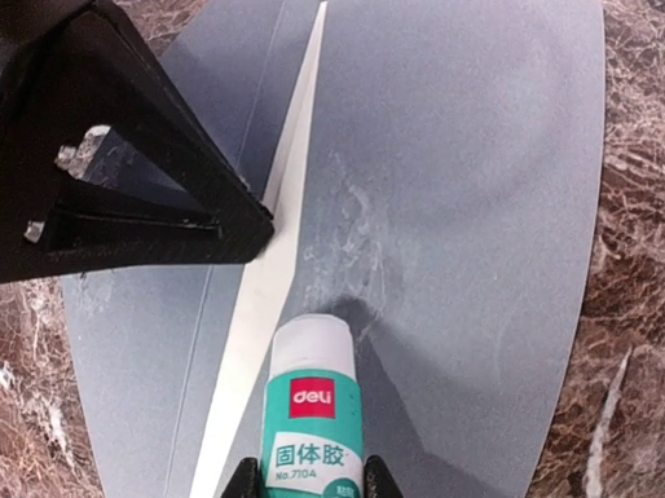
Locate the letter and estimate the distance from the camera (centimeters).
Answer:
(276, 250), 13.1 centimeters

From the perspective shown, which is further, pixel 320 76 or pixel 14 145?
pixel 320 76

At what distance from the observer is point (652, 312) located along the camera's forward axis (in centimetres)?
10.3

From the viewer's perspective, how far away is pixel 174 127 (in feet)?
0.286

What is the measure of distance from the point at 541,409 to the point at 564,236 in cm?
4.8

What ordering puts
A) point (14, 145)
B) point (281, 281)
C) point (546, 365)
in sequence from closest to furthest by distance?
point (14, 145)
point (546, 365)
point (281, 281)

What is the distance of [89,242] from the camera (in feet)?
0.321

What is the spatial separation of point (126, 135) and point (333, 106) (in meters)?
0.070

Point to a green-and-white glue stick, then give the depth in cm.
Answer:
[315, 436], 8.3 cm

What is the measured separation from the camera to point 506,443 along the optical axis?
10.8cm

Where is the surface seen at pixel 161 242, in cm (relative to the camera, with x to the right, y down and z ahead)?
(-4.4, -0.2, 10.9)

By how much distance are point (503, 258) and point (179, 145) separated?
3.44 inches

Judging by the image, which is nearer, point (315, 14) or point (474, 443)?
point (474, 443)

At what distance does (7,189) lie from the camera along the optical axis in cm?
7.3

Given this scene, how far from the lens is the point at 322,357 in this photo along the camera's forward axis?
99 mm

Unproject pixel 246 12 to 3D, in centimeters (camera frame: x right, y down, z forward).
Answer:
(-3.1, -8.8, 14.7)

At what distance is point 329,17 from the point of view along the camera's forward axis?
0.138 metres

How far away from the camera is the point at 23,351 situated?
155 mm
